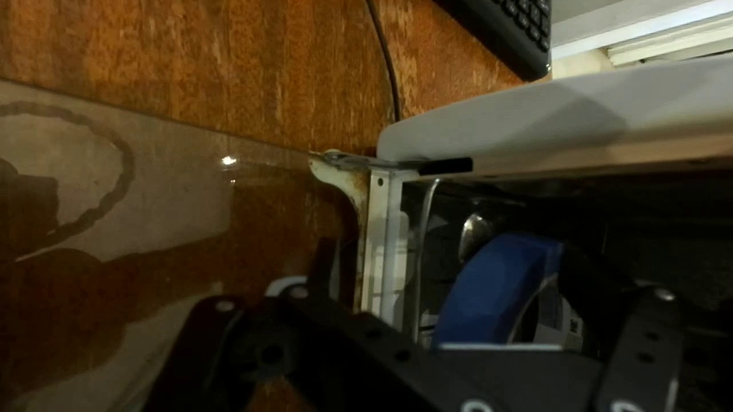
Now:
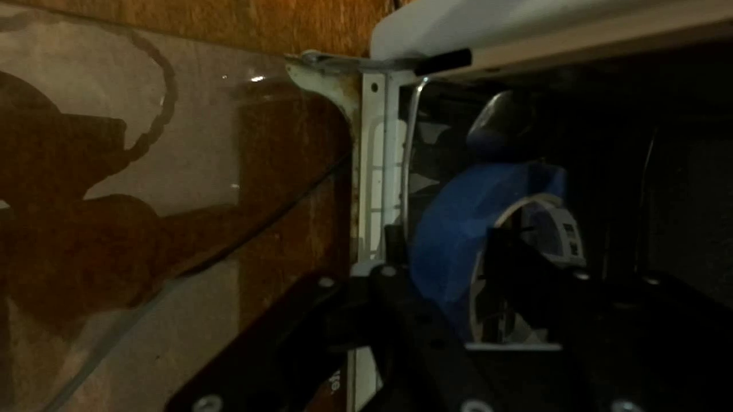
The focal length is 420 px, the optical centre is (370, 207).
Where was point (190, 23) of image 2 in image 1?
[225, 121]
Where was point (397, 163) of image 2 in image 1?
[399, 251]
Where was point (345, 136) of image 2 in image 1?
[351, 224]
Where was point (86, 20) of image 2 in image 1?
[138, 115]
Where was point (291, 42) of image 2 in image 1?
[308, 139]
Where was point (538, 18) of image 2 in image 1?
[533, 139]
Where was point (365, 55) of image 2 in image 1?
[372, 154]
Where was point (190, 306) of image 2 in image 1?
hidden
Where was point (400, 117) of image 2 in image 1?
[402, 209]
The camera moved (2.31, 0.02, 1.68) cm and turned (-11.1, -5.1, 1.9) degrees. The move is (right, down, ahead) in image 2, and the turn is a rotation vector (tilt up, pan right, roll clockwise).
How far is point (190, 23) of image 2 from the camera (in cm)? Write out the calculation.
Same point in image 1: (225, 121)
Lens distortion: small
Without the rotation = (225, 121) rotated by (11.1, 5.1, -1.9) degrees = (254, 40)
Parallax in x = 254 − 190 = 64 px
Pixels from centre = 254 − 370 = -116 px
Depth = (focal length × move right − pixels from centre × move ahead) / parallax = (420 × 2.31 − (-116) × 1.68) / 64 = (970.2 − (-194.88)) / 64 = 1165.08 / 64 = 18.2 cm
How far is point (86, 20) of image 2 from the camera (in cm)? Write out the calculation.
Same point in image 1: (138, 115)
Lens distortion: small
Without the rotation = (138, 115) rotated by (11.1, 5.1, -1.9) degrees = (168, 39)
Parallax in x = 168 − 86 = 82 px
Pixels from centre = 168 − 370 = -202 px
Depth = (focal length × move right − pixels from centre × move ahead) / parallax = (420 × 2.31 − (-202) × 1.68) / 82 = (970.2 − (-339.36)) / 82 = 1309.56 / 82 = 16.0 cm
